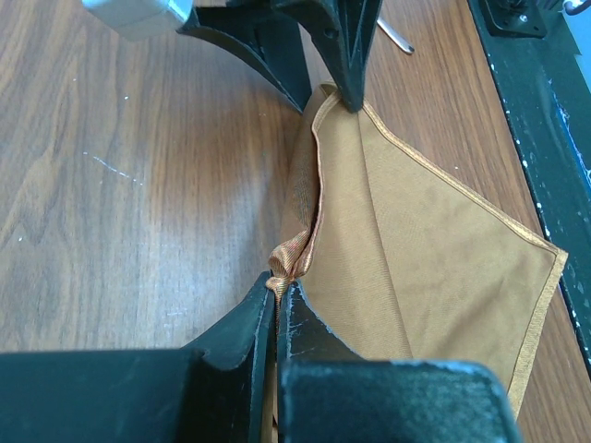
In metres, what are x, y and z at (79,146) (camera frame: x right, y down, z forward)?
(-0.148, -0.052, 0.238)

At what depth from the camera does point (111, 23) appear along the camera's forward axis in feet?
0.502

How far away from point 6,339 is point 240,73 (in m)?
0.236

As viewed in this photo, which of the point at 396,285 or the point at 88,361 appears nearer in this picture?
the point at 88,361

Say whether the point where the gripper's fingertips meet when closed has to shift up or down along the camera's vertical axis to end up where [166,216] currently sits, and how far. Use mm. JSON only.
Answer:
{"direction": "up", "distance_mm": 30}

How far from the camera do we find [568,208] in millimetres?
316

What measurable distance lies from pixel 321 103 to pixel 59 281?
206 mm

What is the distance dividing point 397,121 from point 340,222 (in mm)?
119

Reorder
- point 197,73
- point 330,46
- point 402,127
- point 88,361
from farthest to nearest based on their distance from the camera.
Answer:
point 402,127 → point 197,73 → point 330,46 → point 88,361

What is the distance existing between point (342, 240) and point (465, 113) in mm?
190

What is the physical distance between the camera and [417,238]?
10.64 inches

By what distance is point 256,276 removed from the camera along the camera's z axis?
0.233m

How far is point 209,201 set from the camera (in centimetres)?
24.4

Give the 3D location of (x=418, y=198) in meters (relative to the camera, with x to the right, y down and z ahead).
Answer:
(0.093, -0.020, 0.284)

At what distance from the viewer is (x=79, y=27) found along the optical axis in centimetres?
27.3

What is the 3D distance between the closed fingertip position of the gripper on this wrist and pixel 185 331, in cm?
9.5

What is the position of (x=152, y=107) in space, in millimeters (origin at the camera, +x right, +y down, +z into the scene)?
(-109, -86, 261)

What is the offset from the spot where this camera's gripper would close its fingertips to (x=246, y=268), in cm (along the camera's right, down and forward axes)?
(-2.8, 0.4, 8.5)

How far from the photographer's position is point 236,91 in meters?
0.283

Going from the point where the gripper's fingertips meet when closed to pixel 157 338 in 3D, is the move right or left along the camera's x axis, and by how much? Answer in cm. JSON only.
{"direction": "left", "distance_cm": 7.5}

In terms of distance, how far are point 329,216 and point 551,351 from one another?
193mm

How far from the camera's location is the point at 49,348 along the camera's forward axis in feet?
0.632

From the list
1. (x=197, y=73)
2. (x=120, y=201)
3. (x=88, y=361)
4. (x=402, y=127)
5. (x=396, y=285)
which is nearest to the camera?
(x=88, y=361)

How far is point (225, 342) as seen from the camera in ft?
0.263

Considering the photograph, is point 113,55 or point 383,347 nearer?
point 383,347

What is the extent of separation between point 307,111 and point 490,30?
0.260 m

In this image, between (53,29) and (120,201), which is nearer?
(120,201)
